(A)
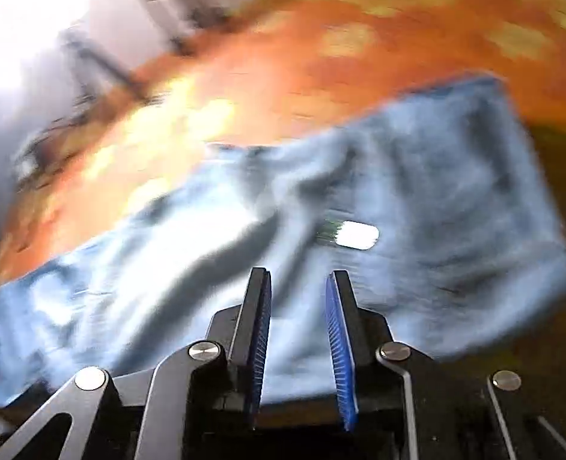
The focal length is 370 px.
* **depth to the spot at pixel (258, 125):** 38.7 centimetres
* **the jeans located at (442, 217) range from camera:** 20.8 centimetres
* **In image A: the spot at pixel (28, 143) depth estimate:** 66.8 centimetres
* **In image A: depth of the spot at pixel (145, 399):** 7.2 centimetres
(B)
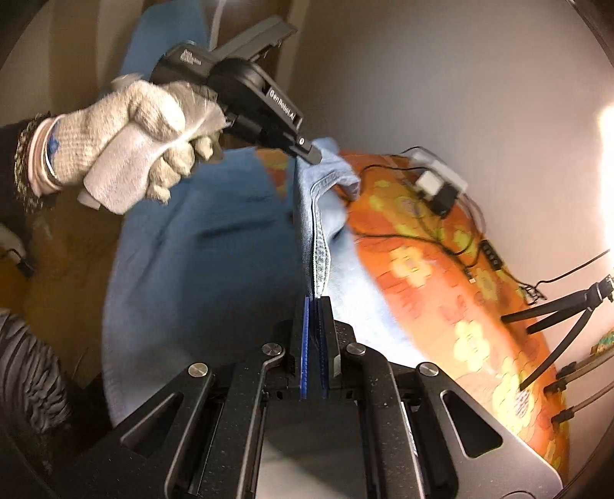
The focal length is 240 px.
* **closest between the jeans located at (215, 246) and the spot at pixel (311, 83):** The jeans located at (215, 246)
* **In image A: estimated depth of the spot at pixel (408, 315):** 20.5 centimetres
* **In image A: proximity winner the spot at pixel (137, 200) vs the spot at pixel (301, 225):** The spot at pixel (301, 225)
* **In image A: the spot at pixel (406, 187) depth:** 22.7 centimetres
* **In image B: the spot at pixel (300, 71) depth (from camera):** 112.3 centimetres
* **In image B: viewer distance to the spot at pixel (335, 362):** 7.5 centimetres
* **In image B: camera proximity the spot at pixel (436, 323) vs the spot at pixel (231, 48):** The spot at pixel (231, 48)
